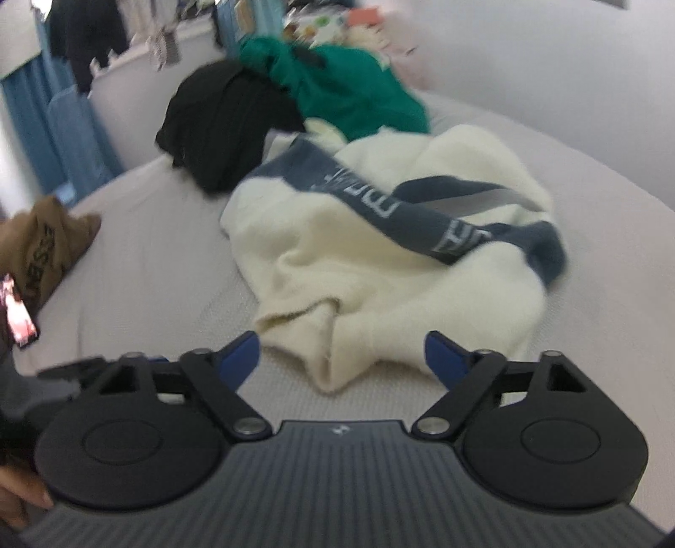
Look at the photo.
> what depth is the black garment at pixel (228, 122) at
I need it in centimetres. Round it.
The depth is 47 cm.
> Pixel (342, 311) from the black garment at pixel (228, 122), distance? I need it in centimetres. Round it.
I get 39 cm.
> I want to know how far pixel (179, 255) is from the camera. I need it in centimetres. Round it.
About 42 cm from the camera.
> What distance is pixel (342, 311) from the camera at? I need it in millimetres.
That's 291 mm.
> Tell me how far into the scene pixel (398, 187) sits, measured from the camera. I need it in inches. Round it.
That's 15 in.
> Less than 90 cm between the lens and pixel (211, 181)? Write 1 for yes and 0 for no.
1
